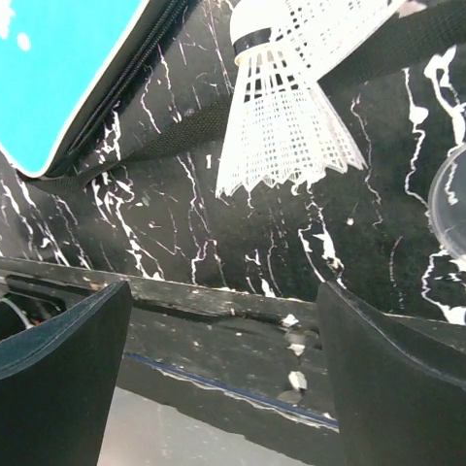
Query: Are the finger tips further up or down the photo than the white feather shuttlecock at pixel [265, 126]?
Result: Down.
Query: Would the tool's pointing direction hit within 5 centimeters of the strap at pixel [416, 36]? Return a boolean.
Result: False
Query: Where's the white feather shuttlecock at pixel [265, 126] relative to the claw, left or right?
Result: Right.
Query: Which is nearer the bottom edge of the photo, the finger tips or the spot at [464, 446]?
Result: The spot at [464, 446].
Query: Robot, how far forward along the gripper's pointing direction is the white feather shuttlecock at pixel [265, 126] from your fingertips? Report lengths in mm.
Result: 64 millimeters.
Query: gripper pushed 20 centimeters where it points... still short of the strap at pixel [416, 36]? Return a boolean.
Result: False
